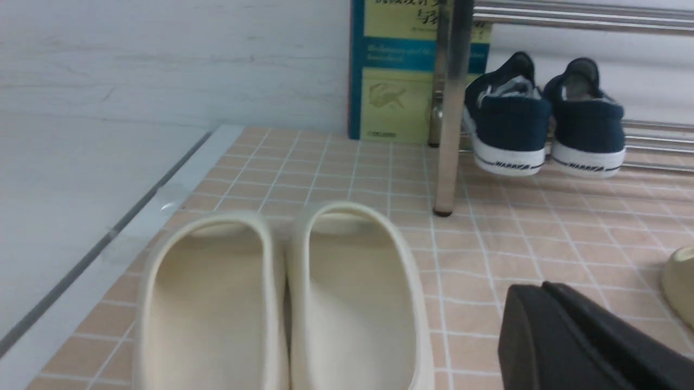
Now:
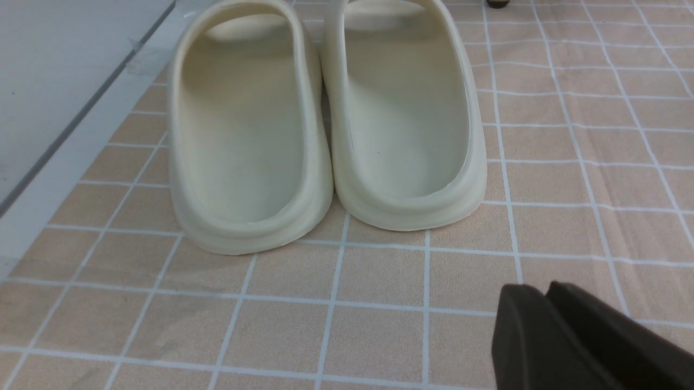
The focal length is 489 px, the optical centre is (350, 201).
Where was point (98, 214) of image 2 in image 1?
out of view
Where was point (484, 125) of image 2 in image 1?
[432, 332]
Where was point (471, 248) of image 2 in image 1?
out of view
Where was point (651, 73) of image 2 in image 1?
hidden
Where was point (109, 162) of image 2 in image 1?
[71, 354]
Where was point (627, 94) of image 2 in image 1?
hidden
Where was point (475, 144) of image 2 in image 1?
[422, 358]
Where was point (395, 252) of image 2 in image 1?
out of view
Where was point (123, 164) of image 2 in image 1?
[85, 357]
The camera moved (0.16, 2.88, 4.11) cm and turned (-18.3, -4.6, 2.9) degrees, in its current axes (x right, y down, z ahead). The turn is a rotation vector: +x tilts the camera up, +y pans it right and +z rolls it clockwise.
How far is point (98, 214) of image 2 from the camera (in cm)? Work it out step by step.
Match in image 1: out of view, so can't triangulate
Depth by eye ≈ 31.6 cm
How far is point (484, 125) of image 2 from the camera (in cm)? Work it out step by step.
Match in image 1: (432, 332)
Lens distortion: small
Without the rotation = (432, 332) rotated by (18.3, 4.6, -2.9) degrees = (473, 168)
Shift in y = 168 - 125 = 43 px
Pixels from centre = 168 - 201 = -33 px
Depth = (focal length * move down - pixels from centre * move ahead) / shift = (489 * 2.88 - (-33) * 4.11) / 43 = (1408.32 - (-135.63)) / 43 = 1543.95 / 43 = 35.9 cm
